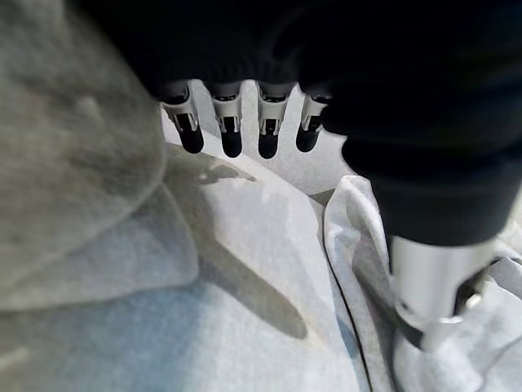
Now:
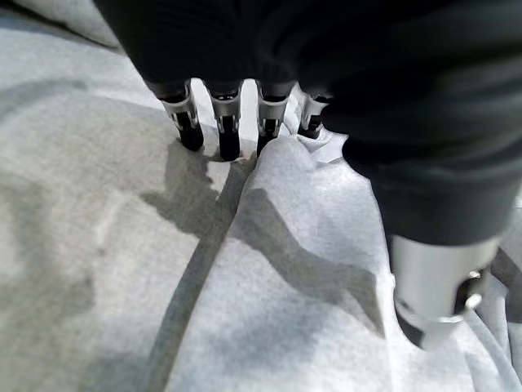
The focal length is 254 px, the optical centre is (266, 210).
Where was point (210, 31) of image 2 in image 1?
on the gripper
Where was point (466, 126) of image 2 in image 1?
on the gripper
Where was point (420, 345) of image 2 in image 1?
on the gripper
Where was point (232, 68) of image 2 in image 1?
on the gripper
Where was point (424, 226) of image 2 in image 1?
on the gripper
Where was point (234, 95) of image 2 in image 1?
on the gripper
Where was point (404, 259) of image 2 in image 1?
on the gripper
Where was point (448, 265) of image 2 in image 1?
on the gripper
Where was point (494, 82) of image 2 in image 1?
on the gripper
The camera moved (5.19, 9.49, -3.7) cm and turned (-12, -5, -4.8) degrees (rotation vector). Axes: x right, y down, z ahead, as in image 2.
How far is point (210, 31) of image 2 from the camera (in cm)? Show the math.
In image 1: it moves with the camera, so can't triangulate
Depth ~ 6.5 cm
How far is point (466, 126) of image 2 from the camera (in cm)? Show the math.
In image 1: it moves with the camera, so can't triangulate
Depth ~ 4.9 cm
